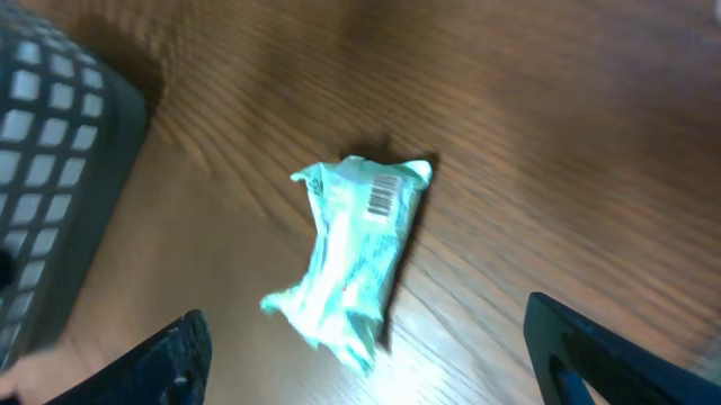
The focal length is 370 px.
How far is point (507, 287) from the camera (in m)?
0.191
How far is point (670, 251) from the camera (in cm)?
16.1
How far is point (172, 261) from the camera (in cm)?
32.1
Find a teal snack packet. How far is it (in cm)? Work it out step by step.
Location: (364, 192)
Edge pixels: (309, 344), (366, 160)
Size in pixels = √((366 − 309)² + (344 − 160)²) = 193 px
Actual size ≈ 11.0 cm
Distance from the camera = focal length × actual size ÷ size in pixels = 370 × 11.0 ÷ 193 = 21.1 cm
